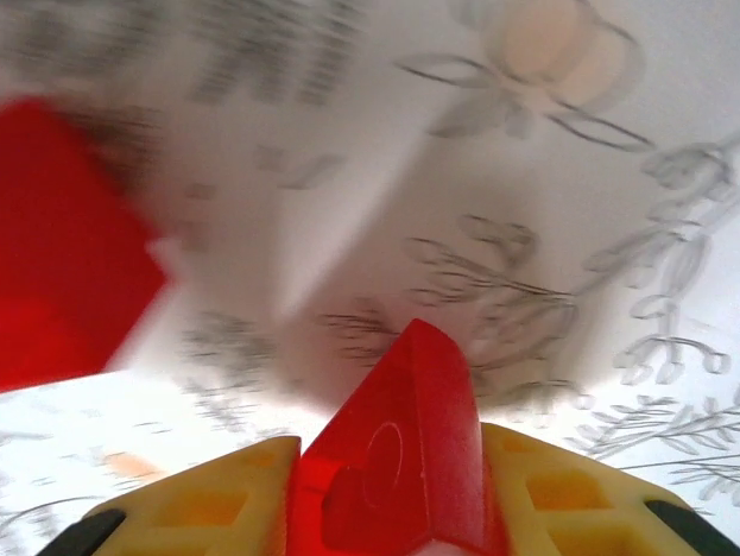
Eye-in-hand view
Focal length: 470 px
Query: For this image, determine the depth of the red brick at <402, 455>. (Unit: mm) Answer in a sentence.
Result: In camera coordinates, the red brick at <402, 455> has a depth of 63 mm.
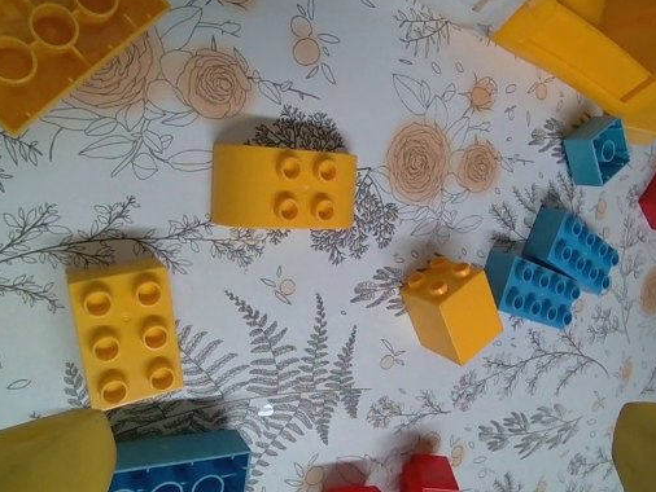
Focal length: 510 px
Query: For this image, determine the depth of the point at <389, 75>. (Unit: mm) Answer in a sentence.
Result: In camera coordinates, the point at <389, 75> has a depth of 236 mm.
